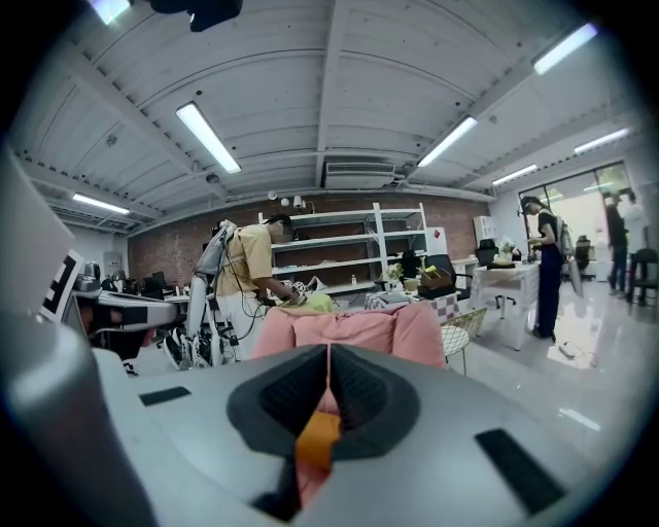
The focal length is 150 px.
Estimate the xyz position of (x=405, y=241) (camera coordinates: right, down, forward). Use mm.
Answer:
(1598, -545, 3200)

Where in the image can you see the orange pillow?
(316, 435)

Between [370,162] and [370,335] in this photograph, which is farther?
[370,162]

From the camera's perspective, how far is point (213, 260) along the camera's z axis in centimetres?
82.9

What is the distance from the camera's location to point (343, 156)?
7.531 feet

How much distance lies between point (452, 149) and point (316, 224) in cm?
304.3

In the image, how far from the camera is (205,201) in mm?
2637

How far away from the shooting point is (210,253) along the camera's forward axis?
814 millimetres

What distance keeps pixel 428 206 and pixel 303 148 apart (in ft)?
10.490

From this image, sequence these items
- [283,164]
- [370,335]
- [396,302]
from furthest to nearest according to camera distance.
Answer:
1. [283,164]
2. [396,302]
3. [370,335]

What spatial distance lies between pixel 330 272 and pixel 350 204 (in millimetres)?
1494

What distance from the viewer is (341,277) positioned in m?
2.968

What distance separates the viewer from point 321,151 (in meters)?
1.935

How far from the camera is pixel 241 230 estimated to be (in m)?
0.940

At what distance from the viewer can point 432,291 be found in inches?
42.55

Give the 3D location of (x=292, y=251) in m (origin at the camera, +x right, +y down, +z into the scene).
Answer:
(-0.739, -0.277, 2.892)

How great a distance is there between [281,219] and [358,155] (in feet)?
6.868

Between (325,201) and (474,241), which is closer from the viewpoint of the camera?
(325,201)
